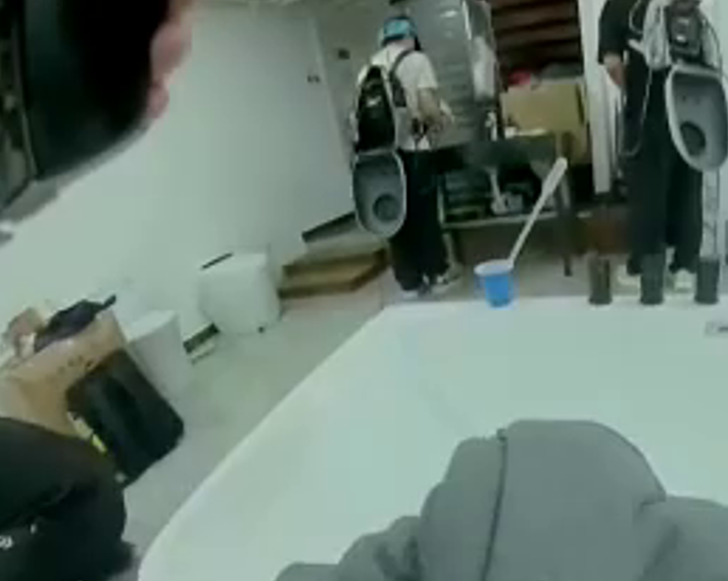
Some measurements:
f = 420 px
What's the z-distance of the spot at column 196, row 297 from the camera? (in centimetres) 338.8 cm.
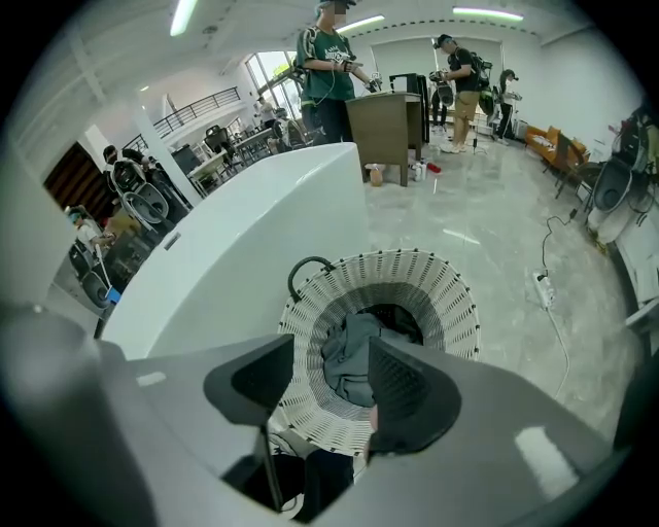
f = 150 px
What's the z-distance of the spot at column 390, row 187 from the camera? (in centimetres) 127.2 cm.
